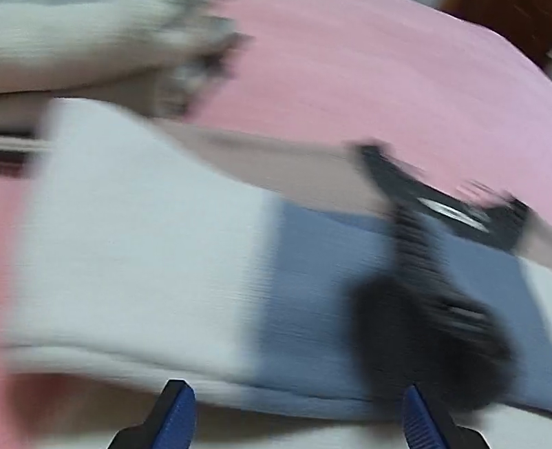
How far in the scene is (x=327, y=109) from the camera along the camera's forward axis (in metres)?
0.42

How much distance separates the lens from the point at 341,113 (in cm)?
41.8

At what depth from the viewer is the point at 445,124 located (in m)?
0.47

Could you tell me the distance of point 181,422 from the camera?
96mm

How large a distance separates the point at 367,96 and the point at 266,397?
0.40 metres

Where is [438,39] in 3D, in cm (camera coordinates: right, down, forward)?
(37.2, -44.7, 88.2)

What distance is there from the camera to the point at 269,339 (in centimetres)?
16.4

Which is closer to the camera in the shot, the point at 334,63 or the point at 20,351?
the point at 20,351

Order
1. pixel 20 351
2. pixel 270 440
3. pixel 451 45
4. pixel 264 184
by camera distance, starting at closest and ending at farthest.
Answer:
pixel 20 351
pixel 270 440
pixel 264 184
pixel 451 45

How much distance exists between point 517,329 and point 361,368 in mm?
135

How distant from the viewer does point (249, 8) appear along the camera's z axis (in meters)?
0.67

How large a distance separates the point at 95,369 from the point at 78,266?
0.04m

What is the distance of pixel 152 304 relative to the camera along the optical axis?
15.3 cm

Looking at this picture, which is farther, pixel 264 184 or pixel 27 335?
pixel 264 184

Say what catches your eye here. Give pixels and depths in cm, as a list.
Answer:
- folded clothes (76, 36): 23.9 cm

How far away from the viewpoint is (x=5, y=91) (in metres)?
0.26

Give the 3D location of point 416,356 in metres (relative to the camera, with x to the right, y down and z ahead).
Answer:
(0.059, 0.054, 0.164)

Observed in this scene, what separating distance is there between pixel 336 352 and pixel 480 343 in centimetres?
6.2
